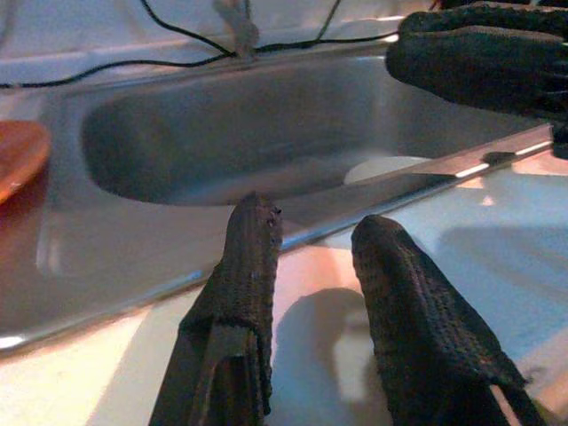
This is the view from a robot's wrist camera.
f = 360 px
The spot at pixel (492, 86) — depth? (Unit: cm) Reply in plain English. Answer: About 13.2 cm.
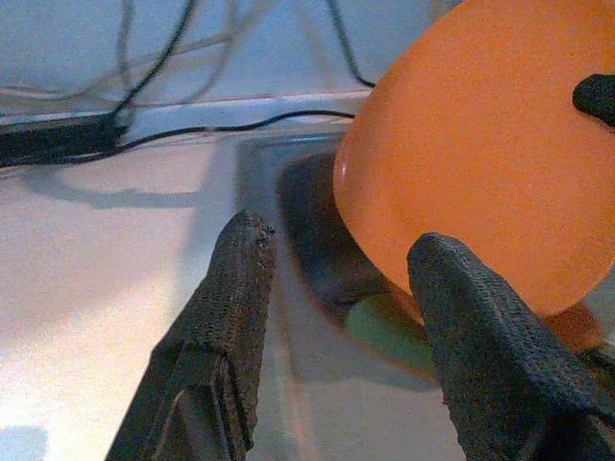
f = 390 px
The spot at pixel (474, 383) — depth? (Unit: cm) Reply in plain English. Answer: About 7.0 cm.
